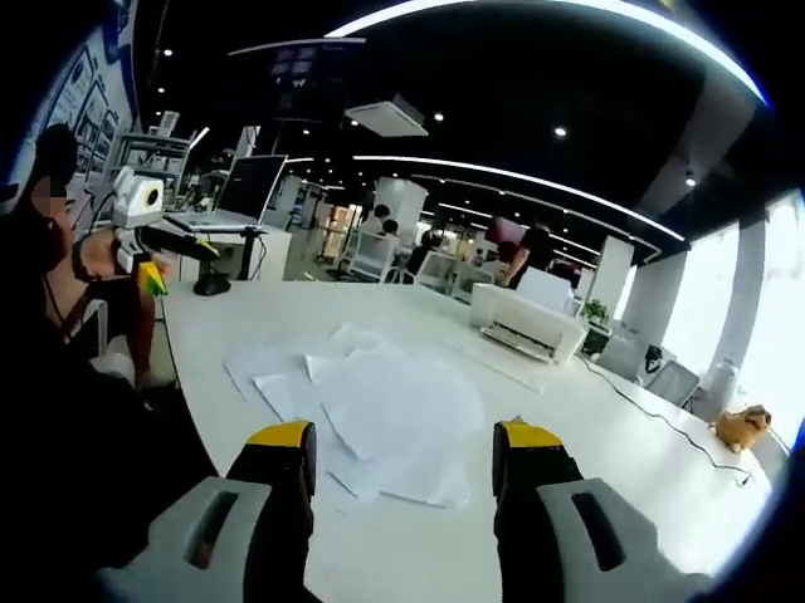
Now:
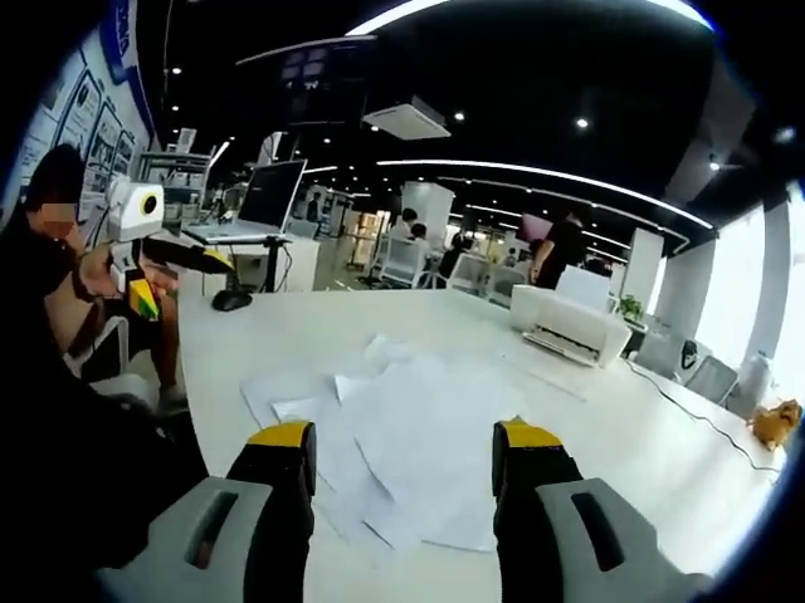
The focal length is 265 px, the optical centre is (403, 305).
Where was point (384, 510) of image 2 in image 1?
[348, 464]
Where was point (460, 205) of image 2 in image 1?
[433, 203]
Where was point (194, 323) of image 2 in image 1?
[177, 306]
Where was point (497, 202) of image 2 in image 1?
[469, 203]
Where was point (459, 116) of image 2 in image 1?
[439, 116]
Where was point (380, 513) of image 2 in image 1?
[344, 466]
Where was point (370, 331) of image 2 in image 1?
[338, 319]
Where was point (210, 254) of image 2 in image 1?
[201, 243]
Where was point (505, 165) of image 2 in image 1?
[480, 166]
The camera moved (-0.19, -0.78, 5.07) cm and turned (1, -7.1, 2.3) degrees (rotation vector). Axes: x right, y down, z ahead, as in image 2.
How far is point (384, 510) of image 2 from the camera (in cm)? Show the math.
Match in image 1: (348, 464)
Lens distortion: too large to triangulate
Depth by eye ≈ 17.3 cm
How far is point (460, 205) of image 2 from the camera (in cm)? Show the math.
Match in image 1: (433, 203)
Lens distortion: small
Corrected for the turn = (433, 203) rotated by (-1, 7.1, -2.3) degrees = (462, 204)
Disparity in x = 462 − 460 = 2 px, too small to triangulate
Depth by eye ≈ 534.4 cm
